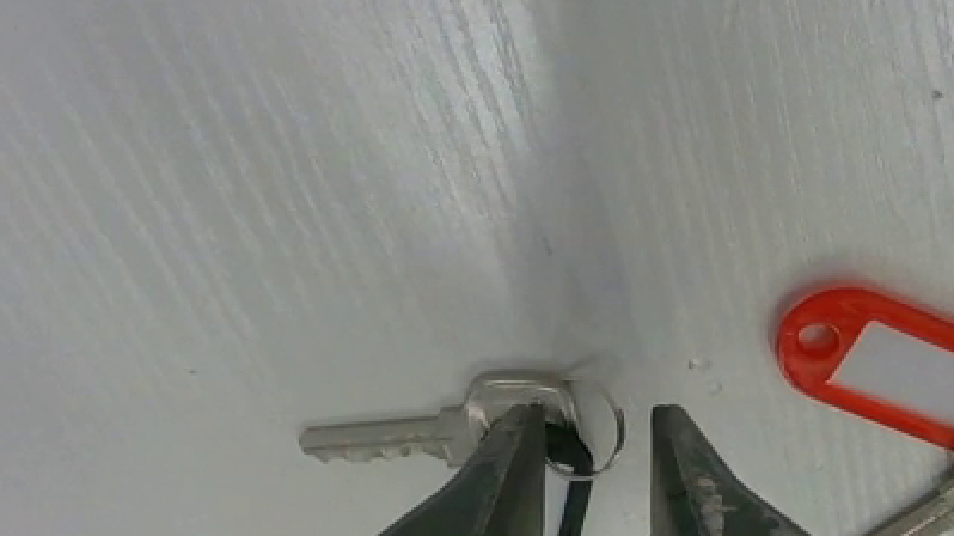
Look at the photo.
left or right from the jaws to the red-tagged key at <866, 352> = right
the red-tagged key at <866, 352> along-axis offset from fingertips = 1 centimeter
